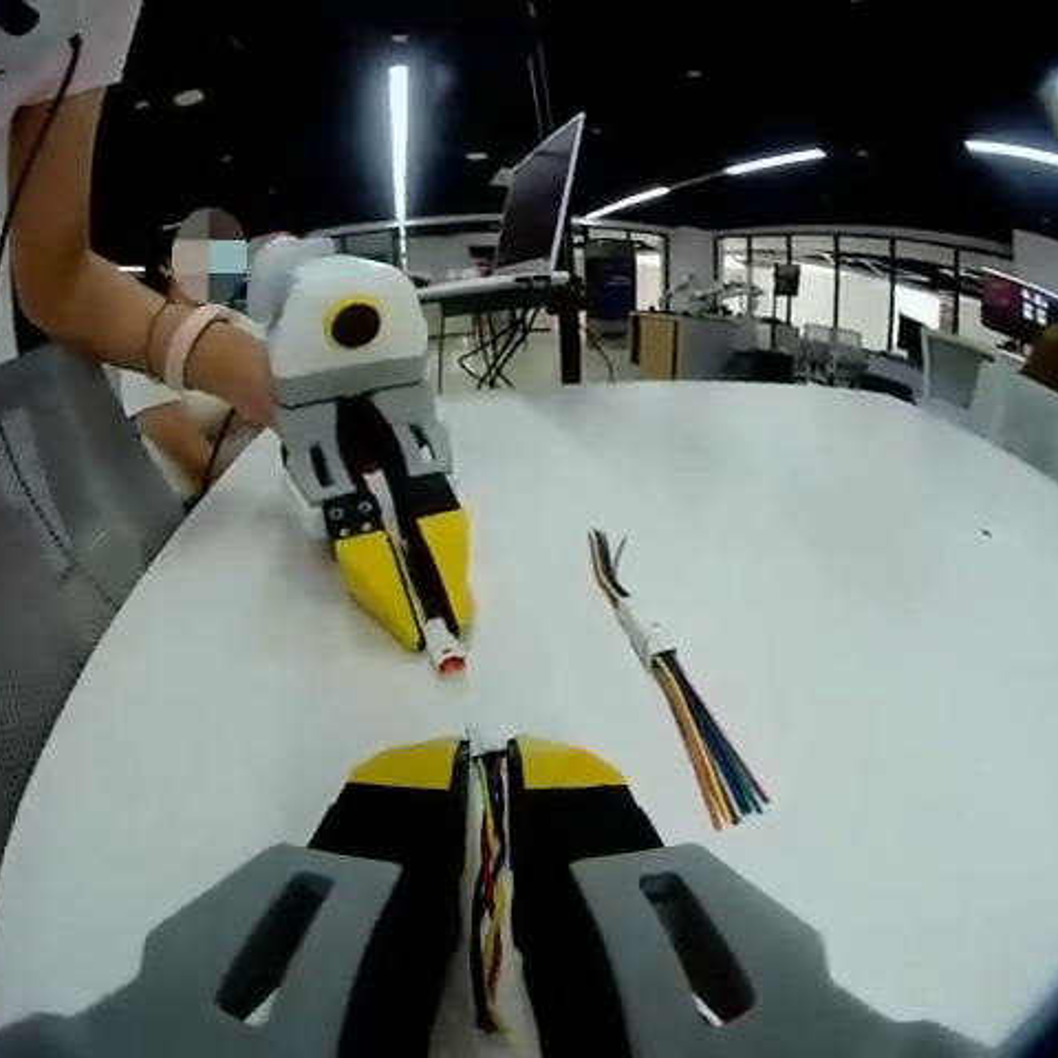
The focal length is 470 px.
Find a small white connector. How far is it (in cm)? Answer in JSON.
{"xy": [446, 651], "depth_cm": 16.5}
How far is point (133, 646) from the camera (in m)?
0.177
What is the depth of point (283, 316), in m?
0.179
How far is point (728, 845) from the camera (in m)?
0.092
